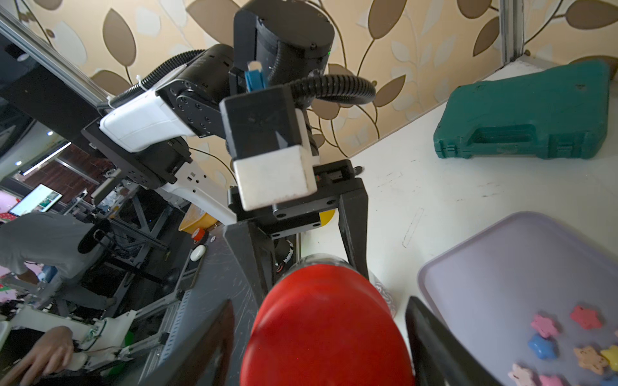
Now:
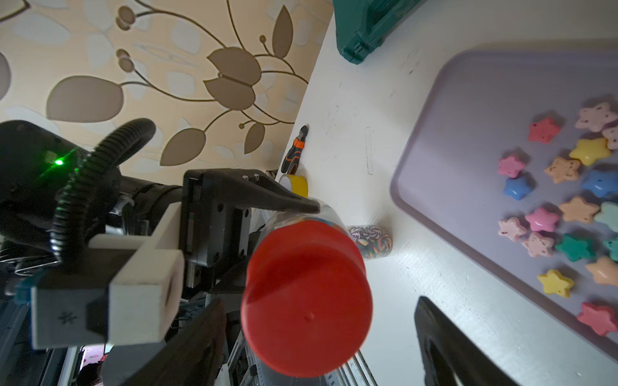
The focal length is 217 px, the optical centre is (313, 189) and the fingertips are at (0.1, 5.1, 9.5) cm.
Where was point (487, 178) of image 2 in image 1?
[516, 321]
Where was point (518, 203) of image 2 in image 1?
[536, 360]
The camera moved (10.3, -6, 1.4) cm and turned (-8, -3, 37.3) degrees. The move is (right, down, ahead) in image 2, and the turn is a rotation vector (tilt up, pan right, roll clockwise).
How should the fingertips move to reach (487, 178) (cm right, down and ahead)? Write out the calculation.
Same point in image 1: (516, 321)
Lens distortion: small
With the camera's turn undone = (516, 321) rotated by (8, 3, -37.3) degrees = (563, 138)
Parallax in x = 563 - 487 = 76 px
Pixels from centre = 563 - 313 = 250 px
Depth = (focal length * move right - pixels from centre * move ahead) / parallax = (217 * 10.3 - 250 * 1.4) / 76 = (2235.1 - 350) / 76 = 1885.1 / 76 = 24.8 cm
Right of the camera ≈ 19.8 cm
Down from the camera ≈ -1.1 cm
Offset = (right, down, depth) - fingertips = (19.8, -1.1, 24.8) - (0.1, 5.1, 9.5) = (19.7, -6.2, 15.3) cm
Would closing now pinch that exact spot? no
